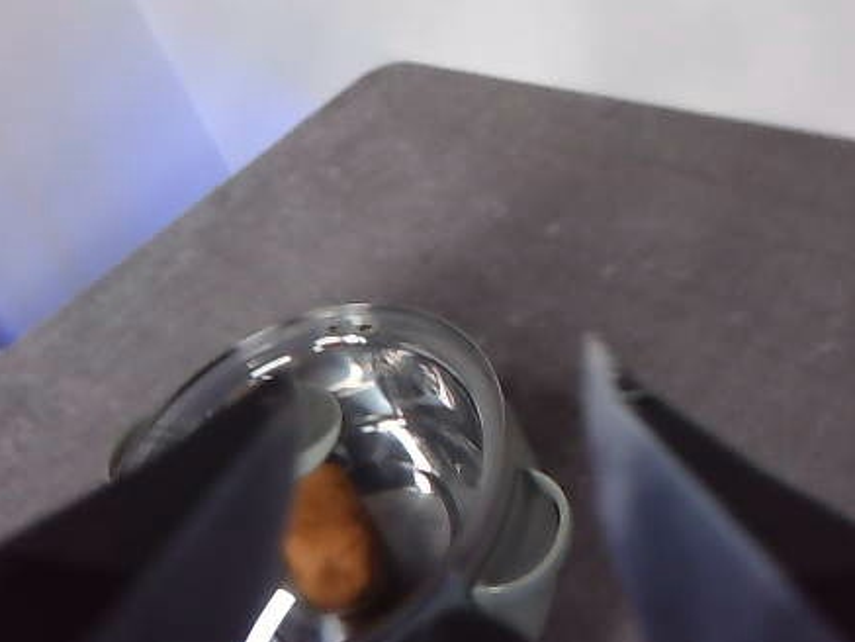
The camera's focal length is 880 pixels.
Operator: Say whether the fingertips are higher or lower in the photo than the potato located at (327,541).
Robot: Higher
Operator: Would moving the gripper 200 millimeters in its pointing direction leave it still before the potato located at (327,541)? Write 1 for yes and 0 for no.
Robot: 1
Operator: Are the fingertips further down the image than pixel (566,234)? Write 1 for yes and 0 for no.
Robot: 1
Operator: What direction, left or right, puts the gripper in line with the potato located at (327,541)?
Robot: Left
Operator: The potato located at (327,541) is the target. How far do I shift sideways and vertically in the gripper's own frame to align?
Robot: 66 millimeters to the left, then 267 millimeters down
